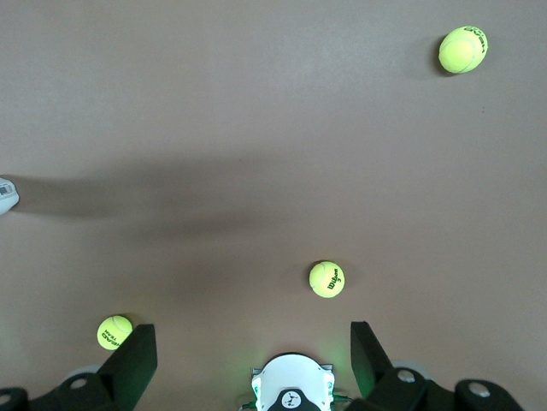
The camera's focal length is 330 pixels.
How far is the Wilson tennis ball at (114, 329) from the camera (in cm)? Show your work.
Actual span: about 7.3 cm
Edges: (101, 345), (125, 318)
Apparent span = sqrt((125 - 101)^2 + (345 - 318)^2) = 36 px
Depth = focal length * actual span / apparent span = 330 * 7.3 / 36 = 66.9 cm
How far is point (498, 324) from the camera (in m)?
0.714
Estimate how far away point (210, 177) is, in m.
0.633
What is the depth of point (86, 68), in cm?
57.9
